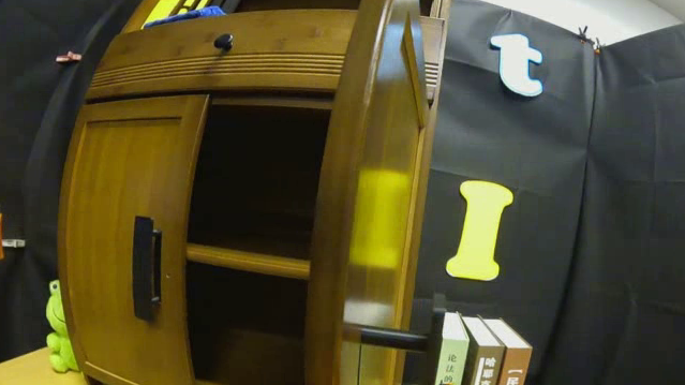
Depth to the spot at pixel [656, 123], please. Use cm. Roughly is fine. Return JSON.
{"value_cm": 67}

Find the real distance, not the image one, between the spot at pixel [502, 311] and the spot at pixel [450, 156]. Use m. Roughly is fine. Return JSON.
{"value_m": 0.59}

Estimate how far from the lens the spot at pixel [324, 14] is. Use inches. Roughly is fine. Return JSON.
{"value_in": 17}

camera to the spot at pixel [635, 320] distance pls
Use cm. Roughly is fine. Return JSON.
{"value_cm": 62}

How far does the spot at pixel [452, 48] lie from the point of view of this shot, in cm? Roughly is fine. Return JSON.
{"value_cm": 99}

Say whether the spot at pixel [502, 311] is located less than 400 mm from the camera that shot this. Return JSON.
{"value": false}

